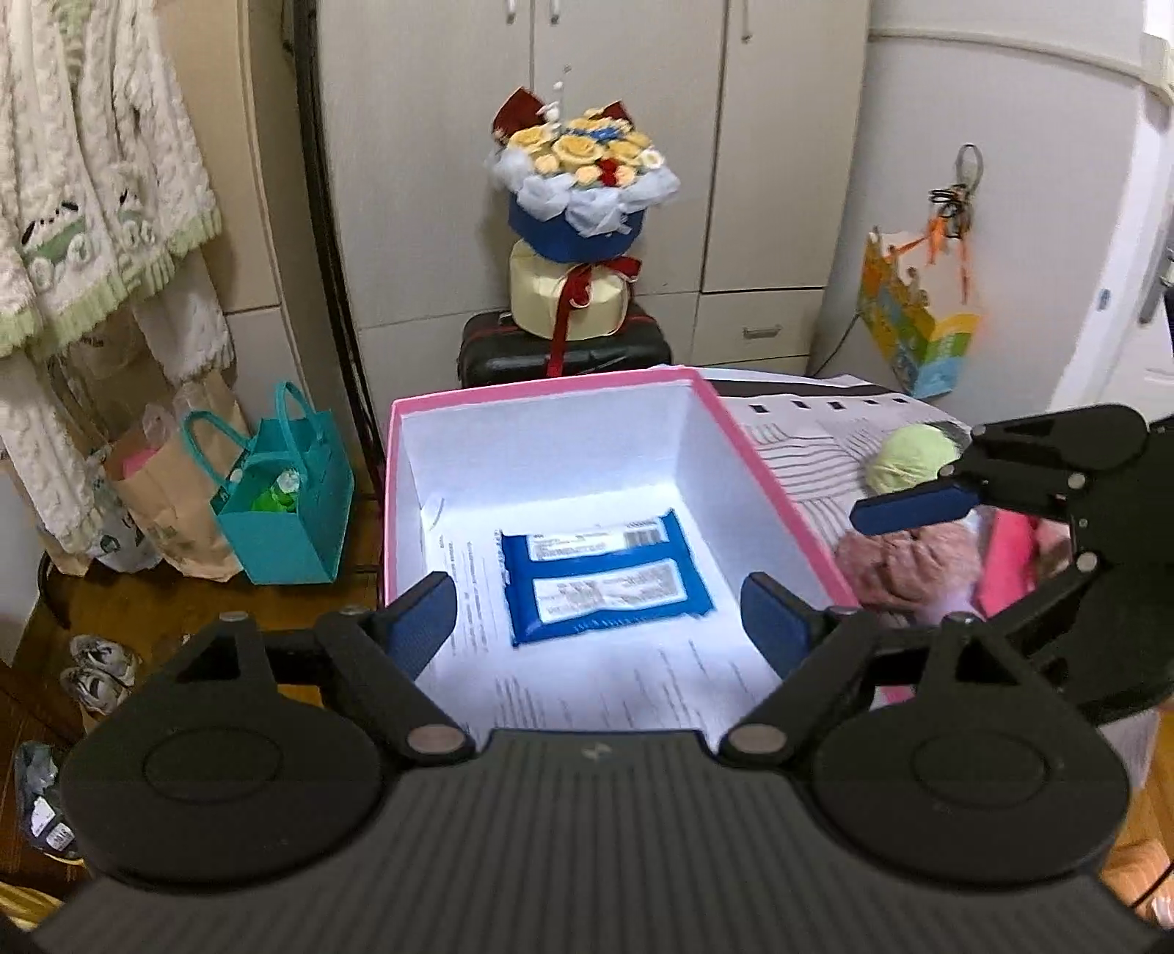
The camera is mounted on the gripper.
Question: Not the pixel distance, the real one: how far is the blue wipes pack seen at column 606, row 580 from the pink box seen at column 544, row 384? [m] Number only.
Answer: 0.132

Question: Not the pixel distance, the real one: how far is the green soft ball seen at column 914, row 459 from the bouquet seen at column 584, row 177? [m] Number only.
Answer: 0.525

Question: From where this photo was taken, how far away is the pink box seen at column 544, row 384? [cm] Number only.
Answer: 35.1

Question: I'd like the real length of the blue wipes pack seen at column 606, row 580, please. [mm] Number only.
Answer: 123

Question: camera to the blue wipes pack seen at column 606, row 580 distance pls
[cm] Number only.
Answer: 34.0

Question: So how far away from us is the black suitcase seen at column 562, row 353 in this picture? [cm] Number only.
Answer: 85.2

